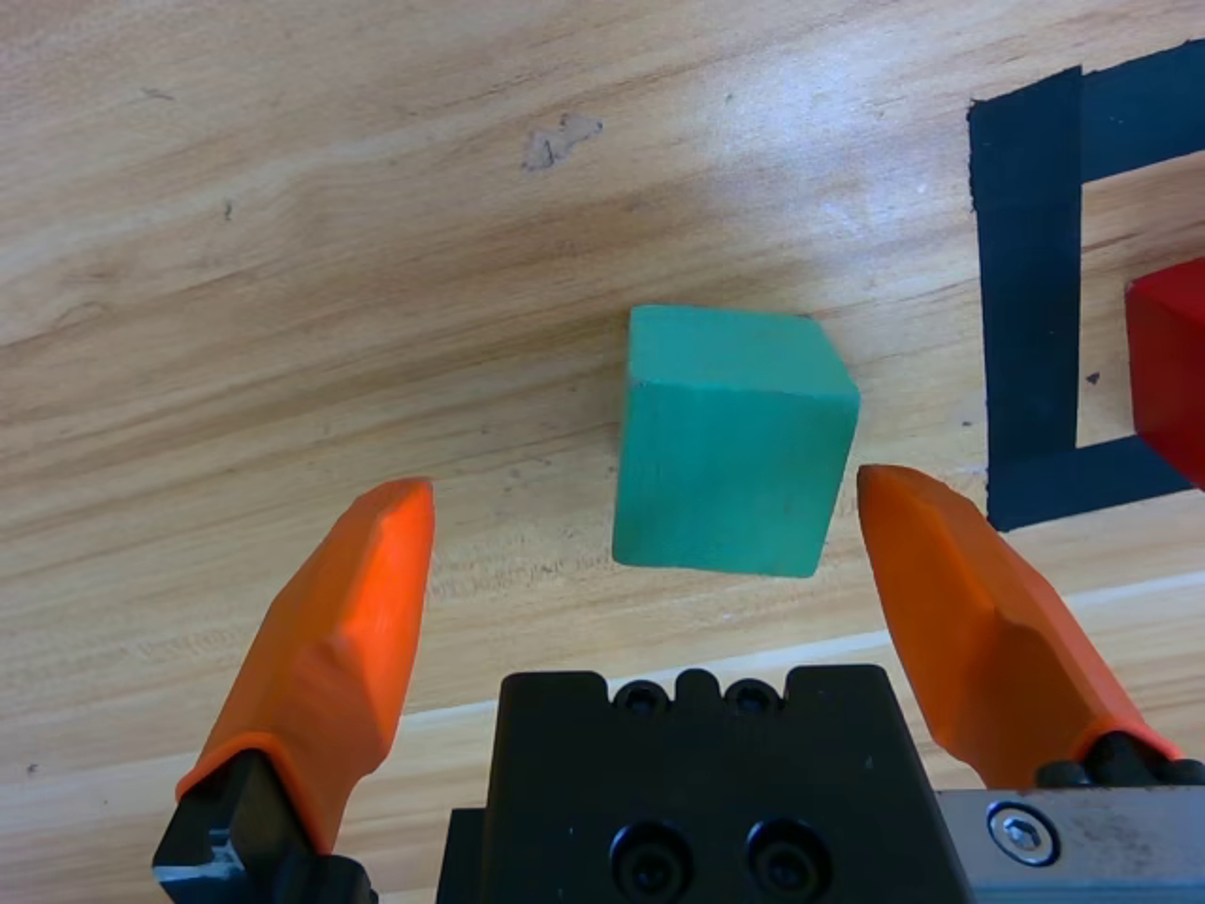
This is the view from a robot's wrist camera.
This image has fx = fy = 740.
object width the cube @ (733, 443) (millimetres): 40
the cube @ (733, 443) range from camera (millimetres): 132
